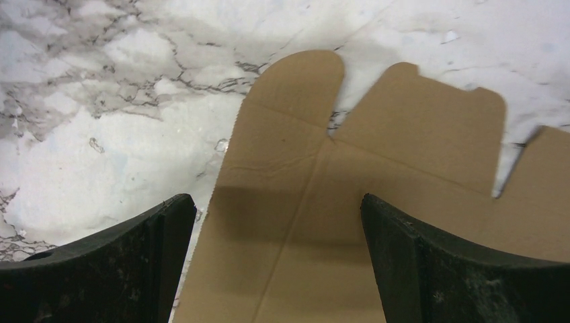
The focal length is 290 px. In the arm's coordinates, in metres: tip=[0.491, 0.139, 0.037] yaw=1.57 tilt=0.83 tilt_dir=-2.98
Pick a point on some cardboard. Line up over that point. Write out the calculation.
Cardboard: at (281, 267)
Spot straight below the gripper: (283, 194)
Offset right in the image ≈ -0.001 m
Offset up in the image ≈ -0.044 m
Image right, in the arm's axes = (cos(yaw), sin(yaw)) = (cos(1.57), sin(1.57)) = (0.001, 1.000)
Image up, in the arm's axes = (-sin(yaw), cos(yaw)) = (-1.000, 0.001)
Move = offset right × image right + offset up × image up = -0.001 × (0.001, 1.000) + (-0.044) × (-1.000, 0.001) = (0.044, -0.001) m
New position = tip + move = (0.491, 0.139) + (0.044, -0.001) = (0.535, 0.138) m
Length of the move = √(0.044² + (-0.001)²) = 0.044 m
Lined up before the move (within 0.02 m)? 0.044 ≥ 0.02, so no
